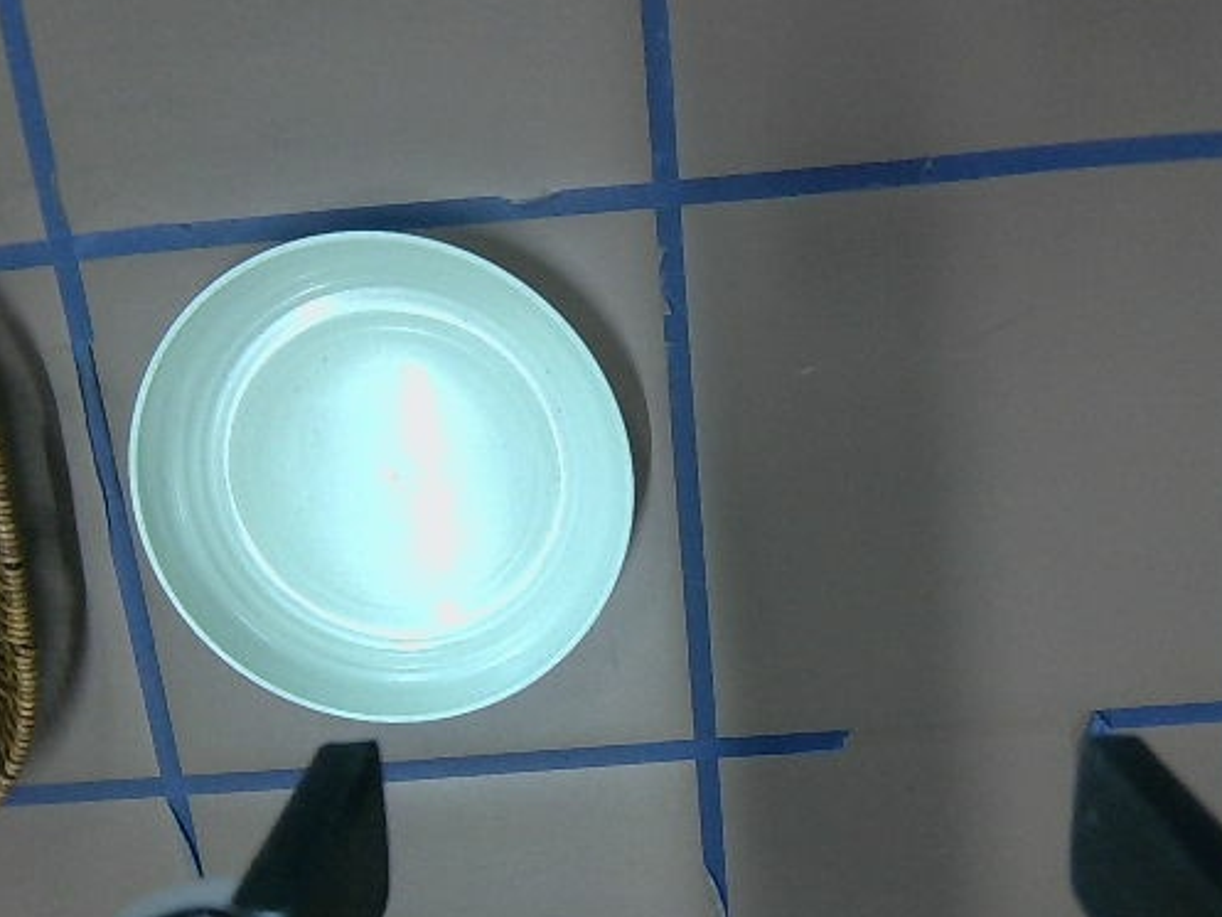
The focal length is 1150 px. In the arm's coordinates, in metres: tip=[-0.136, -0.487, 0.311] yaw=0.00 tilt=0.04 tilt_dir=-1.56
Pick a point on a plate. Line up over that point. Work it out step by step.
Plate: pixel (382, 478)
Where the gripper would land: (689, 393)
Offset right in the image ≈ -0.125 m
Offset up in the image ≈ -0.032 m
Image right, in the arm's axes = (cos(yaw), sin(yaw)) = (cos(0.00), sin(0.00)) = (1.000, 0.000)
Image up, in the arm's axes = (-sin(yaw), cos(yaw)) = (0.000, 1.000)
Move = offset right × image right + offset up × image up = -0.125 × (1.000, 0.000) + (-0.032) × (0.000, 1.000) = (-0.125, -0.032) m
Goal = tip + move = (-0.136, -0.487) + (-0.125, -0.032) = (-0.261, -0.519) m
Length of the move = √((-0.125)² + (-0.032)²) = 0.129 m
Lined up before the move (within 0.02 m)? 0.129 ≥ 0.02, so no
